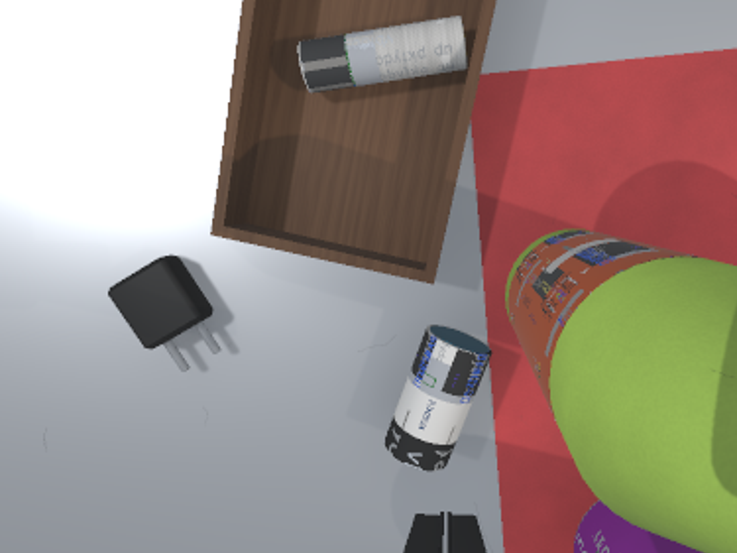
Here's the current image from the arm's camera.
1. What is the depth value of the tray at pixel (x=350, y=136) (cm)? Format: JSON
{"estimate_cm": 25.1}
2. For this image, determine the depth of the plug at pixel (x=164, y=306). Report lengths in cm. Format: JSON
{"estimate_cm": 26.4}
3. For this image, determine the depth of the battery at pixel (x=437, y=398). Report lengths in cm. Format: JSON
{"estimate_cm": 23.1}
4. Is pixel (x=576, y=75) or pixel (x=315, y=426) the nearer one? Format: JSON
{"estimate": "pixel (x=576, y=75)"}
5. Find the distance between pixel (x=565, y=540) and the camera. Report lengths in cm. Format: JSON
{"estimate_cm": 26.6}
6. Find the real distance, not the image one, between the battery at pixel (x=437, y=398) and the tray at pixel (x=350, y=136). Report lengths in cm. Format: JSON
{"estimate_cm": 12.7}
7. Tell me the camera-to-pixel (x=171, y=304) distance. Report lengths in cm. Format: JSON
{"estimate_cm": 26.4}
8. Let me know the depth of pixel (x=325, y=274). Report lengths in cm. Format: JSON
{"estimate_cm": 26.6}
